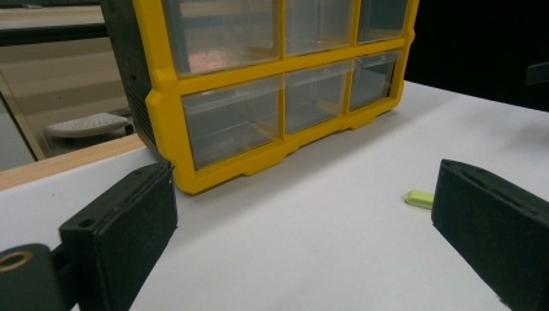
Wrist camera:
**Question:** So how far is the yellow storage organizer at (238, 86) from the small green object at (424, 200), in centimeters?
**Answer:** The direct distance between the yellow storage organizer at (238, 86) and the small green object at (424, 200) works out to 21.2 centimeters.

